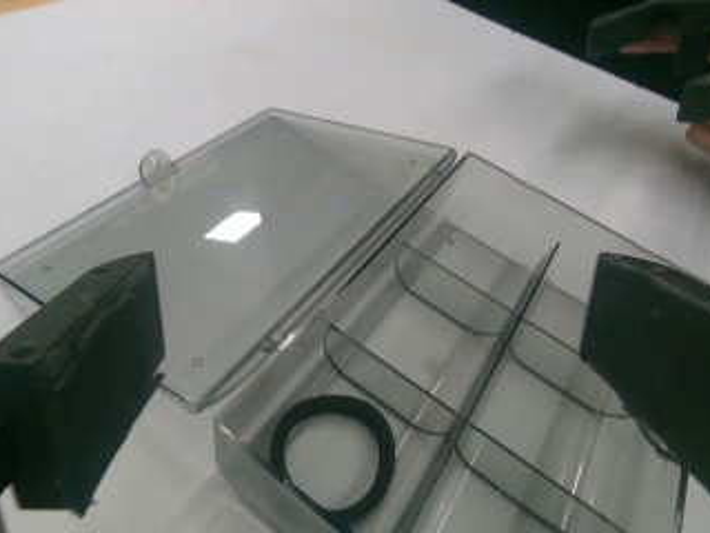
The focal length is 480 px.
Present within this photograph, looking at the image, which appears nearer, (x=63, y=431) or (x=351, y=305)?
(x=63, y=431)

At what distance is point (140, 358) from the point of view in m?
0.080

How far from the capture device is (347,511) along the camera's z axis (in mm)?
158

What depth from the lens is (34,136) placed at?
0.243 meters

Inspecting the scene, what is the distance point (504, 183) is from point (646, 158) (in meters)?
0.196

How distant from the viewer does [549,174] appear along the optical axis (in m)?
0.327

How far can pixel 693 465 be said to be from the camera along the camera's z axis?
7.6cm

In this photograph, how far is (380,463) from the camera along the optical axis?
17.2 centimetres

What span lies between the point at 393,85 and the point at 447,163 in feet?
0.510

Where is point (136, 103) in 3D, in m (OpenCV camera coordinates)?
(-0.133, -0.099, 0.281)

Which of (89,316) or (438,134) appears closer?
(89,316)

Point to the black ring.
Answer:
(331, 458)

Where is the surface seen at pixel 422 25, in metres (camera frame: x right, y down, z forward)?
(0.063, -0.225, 0.453)

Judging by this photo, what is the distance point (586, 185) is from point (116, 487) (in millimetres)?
318

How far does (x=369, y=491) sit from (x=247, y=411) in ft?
0.165

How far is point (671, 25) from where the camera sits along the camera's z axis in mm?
322

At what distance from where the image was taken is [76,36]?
1.031 ft

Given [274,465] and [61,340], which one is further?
[274,465]
